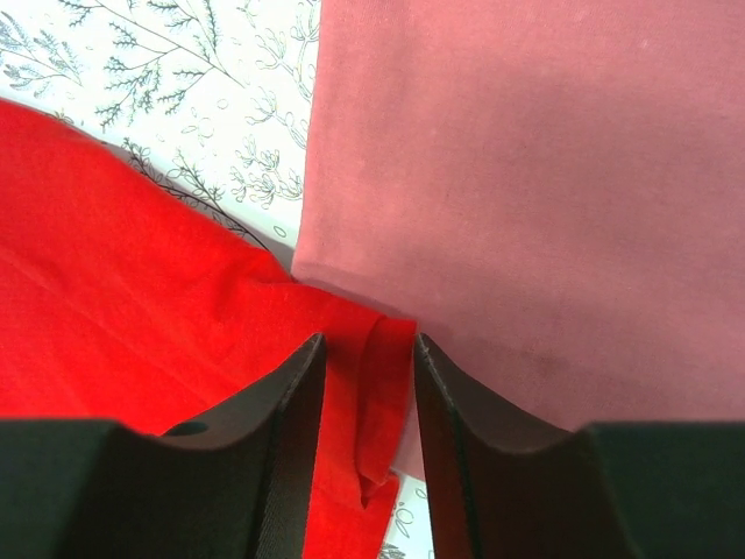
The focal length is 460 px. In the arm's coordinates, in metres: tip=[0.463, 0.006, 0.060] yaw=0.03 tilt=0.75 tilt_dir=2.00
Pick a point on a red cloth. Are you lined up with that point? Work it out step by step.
Red cloth: pixel (143, 313)
Going straight down, the gripper lands at: (380, 333)
Error right in the picture ≈ -0.132 m
Error up in the picture ≈ -0.010 m, ignoring height (the point only appears above the landing spot because of the viewpoint)
Picture right, in the arm's axes = (cos(yaw), sin(yaw)) = (cos(0.03), sin(0.03)) = (1.000, 0.030)
Picture up, in the arm's axes = (-sin(yaw), cos(yaw)) = (-0.030, 1.000)
Move = error right · picture right + error up · picture up = -0.132 · (1.000, 0.030) + (-0.010) · (-0.030, 1.000) = (-0.132, -0.014) m
Goal = tip + move = (0.463, 0.006) + (-0.132, -0.014) = (0.331, -0.008) m
Length of the move = √((-0.132)² + (-0.014)²) = 0.133 m
Lined up (within 0.02 m)? 0.133 ≥ 0.02, so no
